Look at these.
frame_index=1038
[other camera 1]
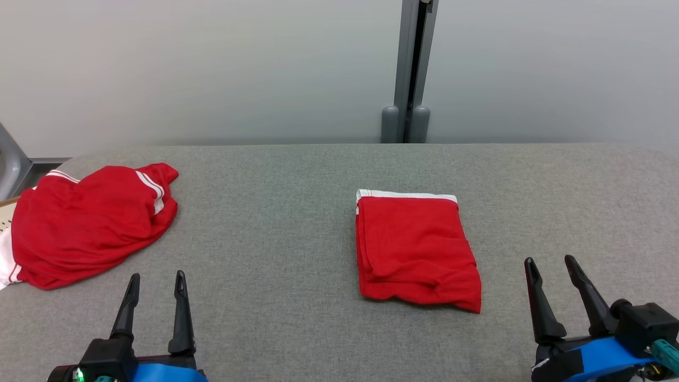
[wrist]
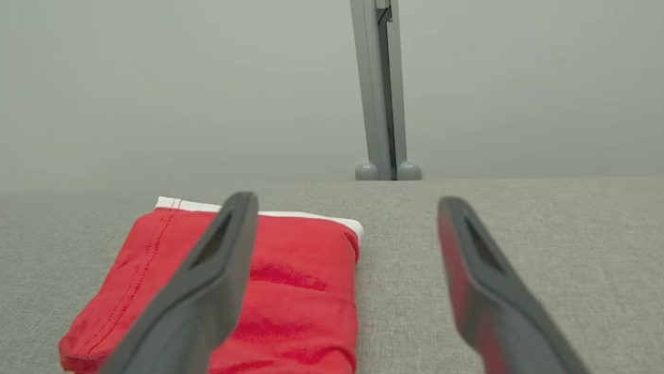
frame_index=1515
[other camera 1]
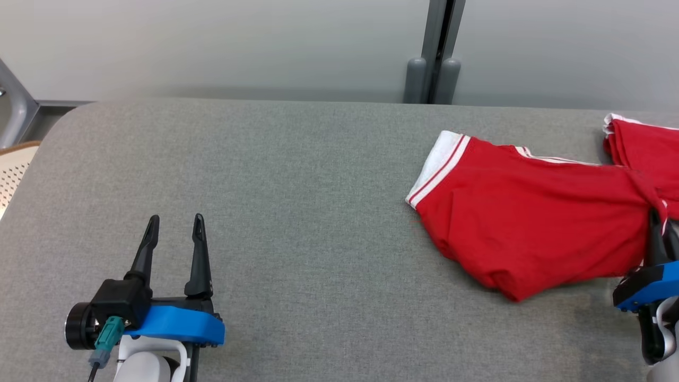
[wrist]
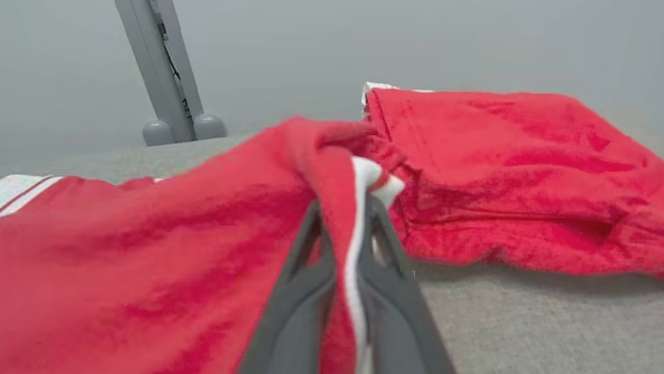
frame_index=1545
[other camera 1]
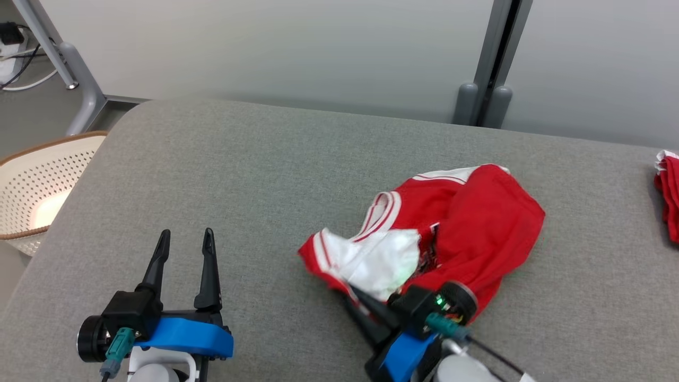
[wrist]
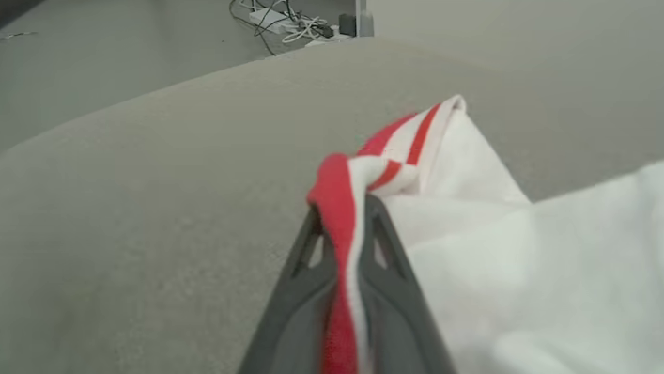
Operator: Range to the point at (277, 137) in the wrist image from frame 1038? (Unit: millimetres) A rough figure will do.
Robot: ~763 millimeters
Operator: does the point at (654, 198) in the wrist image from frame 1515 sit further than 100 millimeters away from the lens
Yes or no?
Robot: yes
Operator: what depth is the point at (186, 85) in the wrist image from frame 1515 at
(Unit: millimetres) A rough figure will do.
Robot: ~596 millimeters
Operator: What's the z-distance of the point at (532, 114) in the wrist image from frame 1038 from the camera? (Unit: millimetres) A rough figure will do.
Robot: ~652 millimeters
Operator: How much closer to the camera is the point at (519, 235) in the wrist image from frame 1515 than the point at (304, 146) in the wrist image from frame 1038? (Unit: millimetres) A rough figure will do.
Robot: 563 millimeters
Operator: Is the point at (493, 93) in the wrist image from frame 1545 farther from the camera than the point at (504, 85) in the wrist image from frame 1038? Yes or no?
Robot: no
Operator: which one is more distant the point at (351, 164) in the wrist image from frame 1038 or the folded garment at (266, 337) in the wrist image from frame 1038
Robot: the point at (351, 164) in the wrist image from frame 1038
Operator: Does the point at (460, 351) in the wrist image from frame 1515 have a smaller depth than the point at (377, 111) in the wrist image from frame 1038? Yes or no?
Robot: yes
